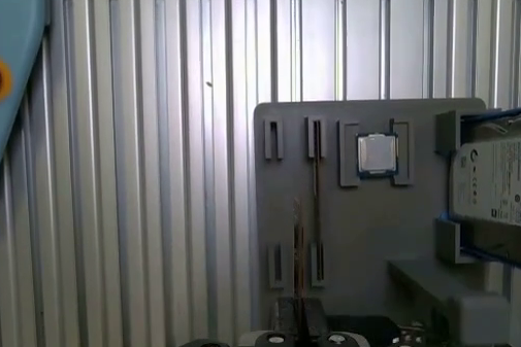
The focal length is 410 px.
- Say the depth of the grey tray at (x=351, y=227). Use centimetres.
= 35.8
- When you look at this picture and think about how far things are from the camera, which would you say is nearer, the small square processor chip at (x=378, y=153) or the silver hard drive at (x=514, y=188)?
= silver hard drive
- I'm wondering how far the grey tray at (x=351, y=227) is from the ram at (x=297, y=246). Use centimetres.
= 5.0
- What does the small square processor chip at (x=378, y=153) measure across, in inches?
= 1.3
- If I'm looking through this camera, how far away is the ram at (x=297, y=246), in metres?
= 0.357
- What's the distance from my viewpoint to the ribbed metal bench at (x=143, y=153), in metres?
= 0.360
